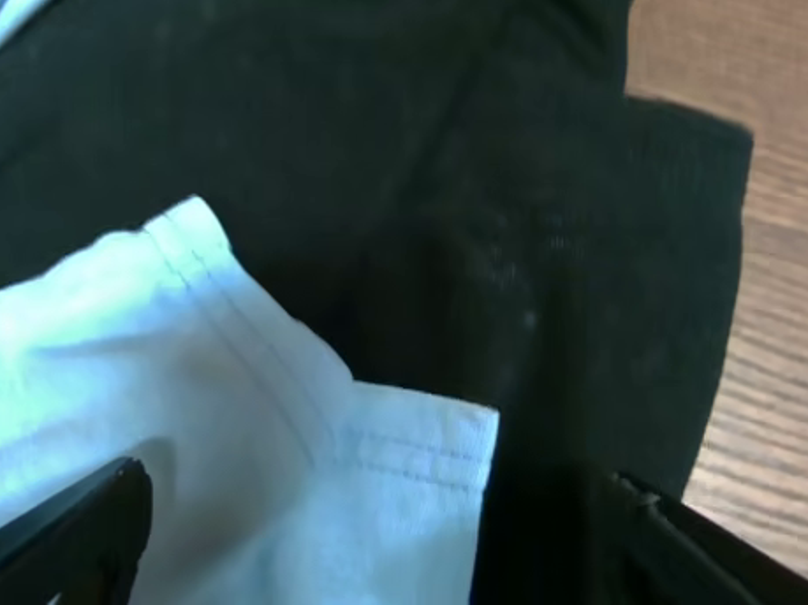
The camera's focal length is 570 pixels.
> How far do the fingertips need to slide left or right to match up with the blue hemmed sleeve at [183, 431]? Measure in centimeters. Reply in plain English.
Relative to the jaws, the side-to-side position of the blue hemmed sleeve at [183, 431] is 3.8 cm to the left.
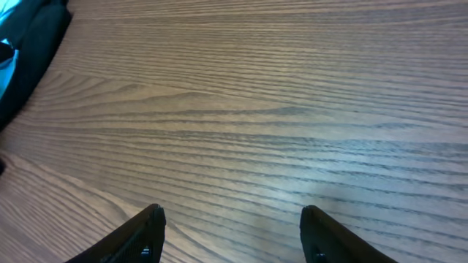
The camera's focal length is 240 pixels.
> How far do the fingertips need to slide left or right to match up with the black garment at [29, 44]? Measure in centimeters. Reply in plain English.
Relative to the jaws, the side-to-side position of the black garment at [29, 44] is 30.7 cm to the left.
